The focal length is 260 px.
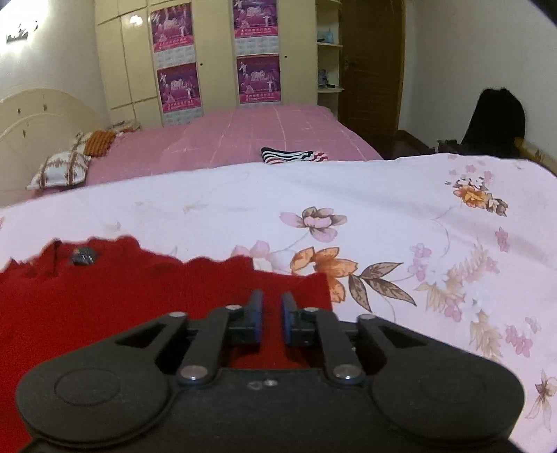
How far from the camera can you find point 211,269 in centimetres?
16.8

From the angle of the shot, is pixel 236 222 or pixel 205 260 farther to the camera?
pixel 236 222

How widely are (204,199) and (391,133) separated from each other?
324.5 cm

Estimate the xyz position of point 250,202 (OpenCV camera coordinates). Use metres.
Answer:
(-0.023, -0.037, 0.275)

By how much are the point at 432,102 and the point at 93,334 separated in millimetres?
3105

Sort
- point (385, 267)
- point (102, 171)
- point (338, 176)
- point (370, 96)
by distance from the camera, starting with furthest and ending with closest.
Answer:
point (370, 96) → point (102, 171) → point (338, 176) → point (385, 267)

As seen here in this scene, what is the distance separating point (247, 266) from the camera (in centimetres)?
17.0

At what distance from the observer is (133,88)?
1903 mm

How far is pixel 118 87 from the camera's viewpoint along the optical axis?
6.101 ft

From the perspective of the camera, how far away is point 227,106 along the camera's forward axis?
2.16 metres

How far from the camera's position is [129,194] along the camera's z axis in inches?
12.41

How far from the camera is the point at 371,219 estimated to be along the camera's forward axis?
239 millimetres

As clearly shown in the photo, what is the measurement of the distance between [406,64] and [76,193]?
3332mm

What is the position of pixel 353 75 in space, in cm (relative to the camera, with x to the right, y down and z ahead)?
(89.9, -180.2, 236.1)

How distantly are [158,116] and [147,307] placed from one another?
2542 millimetres

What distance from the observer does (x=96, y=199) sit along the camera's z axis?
1.046 feet

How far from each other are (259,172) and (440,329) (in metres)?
0.27

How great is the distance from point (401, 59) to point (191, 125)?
8.312ft

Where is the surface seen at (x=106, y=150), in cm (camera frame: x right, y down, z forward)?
(-116.8, -61.2, 147.5)

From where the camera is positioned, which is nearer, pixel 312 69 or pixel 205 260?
pixel 205 260

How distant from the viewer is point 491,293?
154 mm

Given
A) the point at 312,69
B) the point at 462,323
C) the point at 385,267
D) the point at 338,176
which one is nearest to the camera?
the point at 462,323

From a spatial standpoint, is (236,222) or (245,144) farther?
(245,144)
